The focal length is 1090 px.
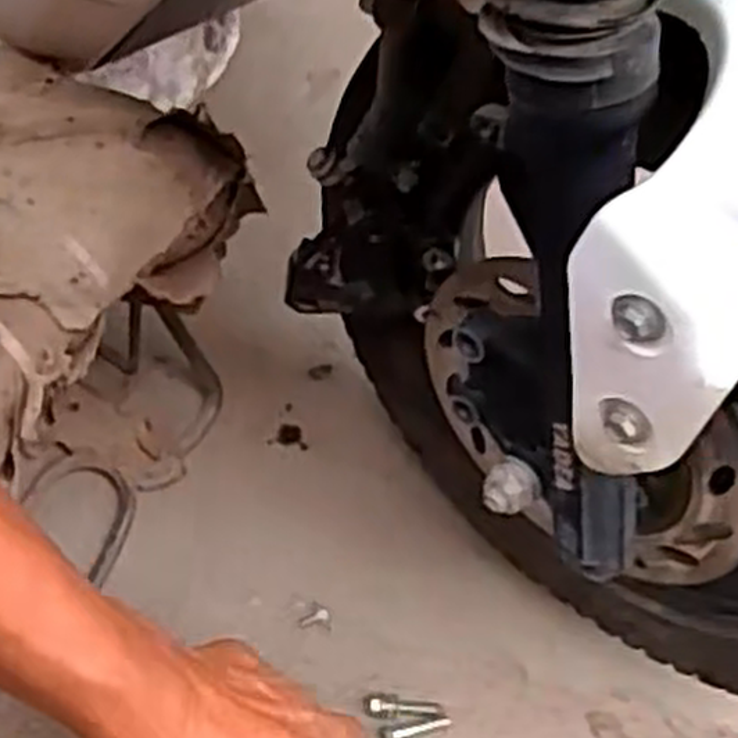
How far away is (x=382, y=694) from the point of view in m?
0.660

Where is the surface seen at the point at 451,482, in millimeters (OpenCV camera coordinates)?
(52, 71, 700)

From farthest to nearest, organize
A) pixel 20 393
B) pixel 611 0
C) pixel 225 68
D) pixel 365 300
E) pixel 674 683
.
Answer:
pixel 225 68
pixel 674 683
pixel 365 300
pixel 20 393
pixel 611 0

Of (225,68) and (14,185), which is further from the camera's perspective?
(225,68)

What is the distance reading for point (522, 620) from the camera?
696mm

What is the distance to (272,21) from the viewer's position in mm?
848

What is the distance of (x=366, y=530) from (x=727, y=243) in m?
0.413

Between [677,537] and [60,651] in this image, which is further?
[677,537]

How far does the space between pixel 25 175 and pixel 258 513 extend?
288 millimetres

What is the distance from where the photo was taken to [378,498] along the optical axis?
2.368ft

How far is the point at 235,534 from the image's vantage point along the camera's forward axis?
69.3 centimetres

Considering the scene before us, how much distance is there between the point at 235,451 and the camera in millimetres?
720

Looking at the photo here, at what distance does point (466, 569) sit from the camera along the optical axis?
70.7cm

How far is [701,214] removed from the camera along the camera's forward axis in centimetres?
33.7

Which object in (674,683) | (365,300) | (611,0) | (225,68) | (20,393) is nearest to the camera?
(611,0)

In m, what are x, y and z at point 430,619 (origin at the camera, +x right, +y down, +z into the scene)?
(0.037, 0.154, 0.688)

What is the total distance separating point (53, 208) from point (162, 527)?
0.861 ft

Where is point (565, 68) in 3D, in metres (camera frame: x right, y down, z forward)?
(0.058, -0.088, 0.321)

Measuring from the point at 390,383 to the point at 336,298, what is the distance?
0.326ft

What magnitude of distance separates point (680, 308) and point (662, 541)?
19.5 cm

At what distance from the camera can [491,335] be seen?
1.515 feet

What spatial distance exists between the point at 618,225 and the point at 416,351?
0.276 metres

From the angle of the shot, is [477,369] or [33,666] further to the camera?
[477,369]
